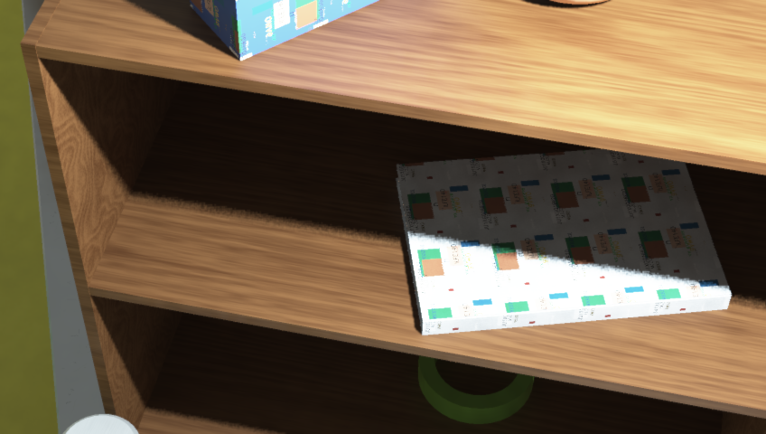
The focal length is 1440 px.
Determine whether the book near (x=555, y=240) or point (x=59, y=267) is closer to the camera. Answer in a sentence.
From the camera's viewpoint, the closer of the book near (x=555, y=240) and point (x=59, y=267) is the book near (x=555, y=240).
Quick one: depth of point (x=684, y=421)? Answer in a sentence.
In this image, the depth of point (x=684, y=421) is roughly 126.6 centimetres.
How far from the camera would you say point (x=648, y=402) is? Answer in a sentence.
From the viewpoint of this photo, point (x=648, y=402) is 127.9 centimetres away.
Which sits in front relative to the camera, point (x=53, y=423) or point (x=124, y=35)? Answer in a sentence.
The nearer to the camera, of point (x=53, y=423) and point (x=124, y=35), is point (x=124, y=35).
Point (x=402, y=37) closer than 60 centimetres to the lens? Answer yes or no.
no
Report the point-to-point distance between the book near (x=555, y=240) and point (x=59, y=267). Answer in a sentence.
The Euclidean distance from the book near (x=555, y=240) to point (x=59, y=267) measures 54.0 centimetres.
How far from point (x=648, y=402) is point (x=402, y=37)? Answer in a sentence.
The vector from point (x=402, y=37) to point (x=648, y=402) has a length of 52.6 centimetres.
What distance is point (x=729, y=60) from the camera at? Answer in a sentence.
Looking through the camera, point (x=729, y=60) is about 88.2 centimetres away.
